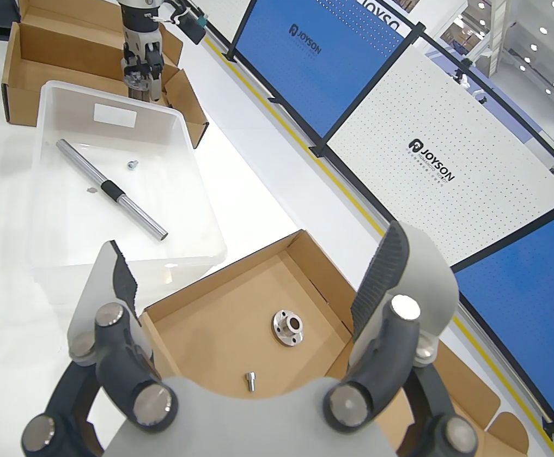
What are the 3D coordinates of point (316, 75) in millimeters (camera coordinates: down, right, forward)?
(-794, 204, 1306)

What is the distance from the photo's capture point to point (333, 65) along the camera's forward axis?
4.073 feet

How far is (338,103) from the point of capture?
4.289ft

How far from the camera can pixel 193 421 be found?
5.7 cm

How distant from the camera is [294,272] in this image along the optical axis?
478 millimetres

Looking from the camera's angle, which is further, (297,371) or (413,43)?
(413,43)

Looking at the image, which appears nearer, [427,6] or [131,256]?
[131,256]

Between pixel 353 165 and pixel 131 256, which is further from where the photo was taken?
pixel 353 165

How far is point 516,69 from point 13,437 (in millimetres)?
5940

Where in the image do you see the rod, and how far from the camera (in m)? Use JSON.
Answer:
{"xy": [84, 165], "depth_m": 0.354}

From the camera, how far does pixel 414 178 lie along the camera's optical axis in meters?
1.26

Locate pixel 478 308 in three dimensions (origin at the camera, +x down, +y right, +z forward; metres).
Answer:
(0.466, 1.161, 1.548)

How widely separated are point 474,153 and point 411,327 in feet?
4.31

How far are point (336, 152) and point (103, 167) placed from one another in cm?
122.9

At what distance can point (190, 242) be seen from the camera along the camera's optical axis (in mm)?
382

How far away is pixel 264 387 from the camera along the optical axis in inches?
13.29

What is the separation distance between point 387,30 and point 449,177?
27.76 inches

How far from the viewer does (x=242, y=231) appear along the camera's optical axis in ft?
1.53
